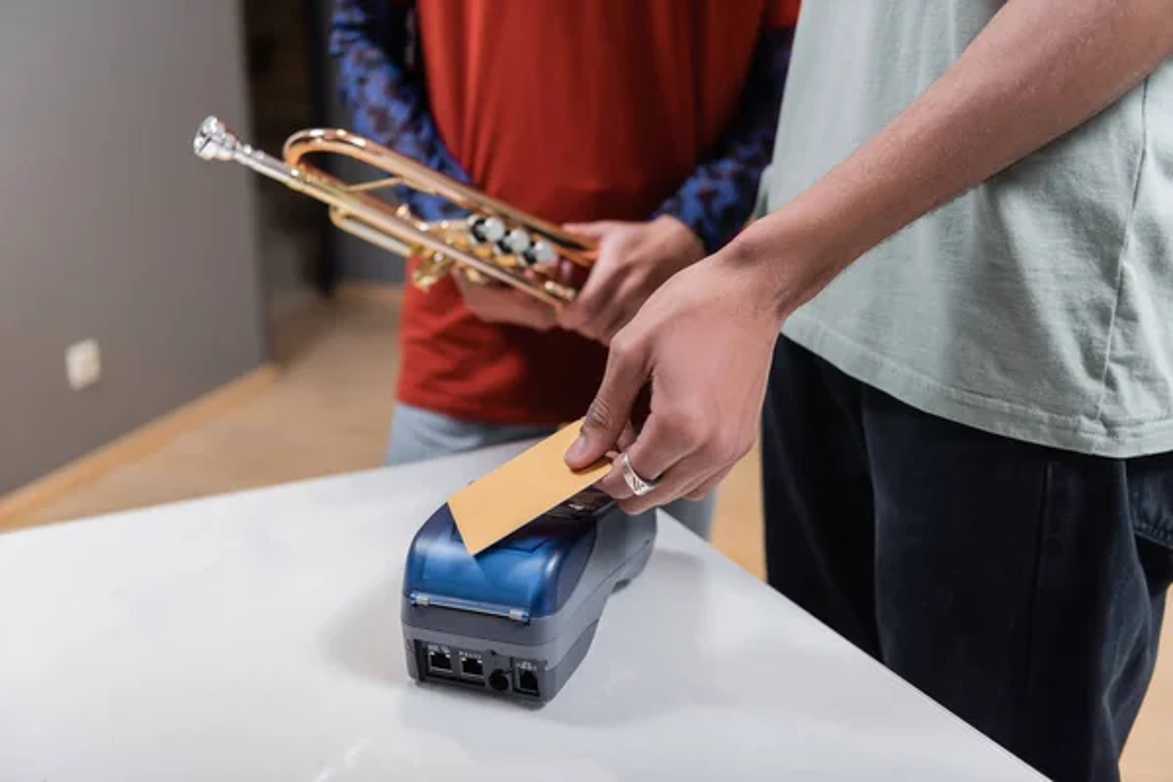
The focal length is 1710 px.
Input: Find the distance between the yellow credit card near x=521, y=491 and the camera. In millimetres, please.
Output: 882
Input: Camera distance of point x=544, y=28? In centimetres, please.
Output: 117
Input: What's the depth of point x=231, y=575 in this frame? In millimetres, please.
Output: 989
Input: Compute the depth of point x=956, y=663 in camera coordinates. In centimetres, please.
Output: 96
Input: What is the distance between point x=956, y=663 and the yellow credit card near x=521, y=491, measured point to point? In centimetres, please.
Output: 28
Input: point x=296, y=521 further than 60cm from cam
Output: Yes.
